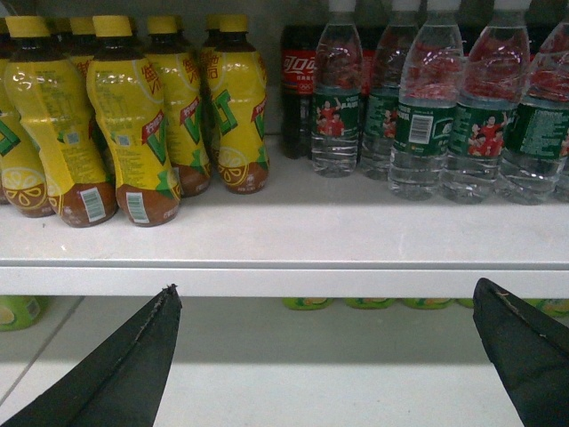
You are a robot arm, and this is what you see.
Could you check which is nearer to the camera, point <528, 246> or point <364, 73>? Point <528, 246>.
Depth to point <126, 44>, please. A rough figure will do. ~32 centimeters.
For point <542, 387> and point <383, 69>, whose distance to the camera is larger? Point <383, 69>.
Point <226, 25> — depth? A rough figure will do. ~38 centimeters.
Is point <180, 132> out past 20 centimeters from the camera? Yes.
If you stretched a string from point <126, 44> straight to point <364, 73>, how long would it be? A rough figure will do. ~28 centimeters.
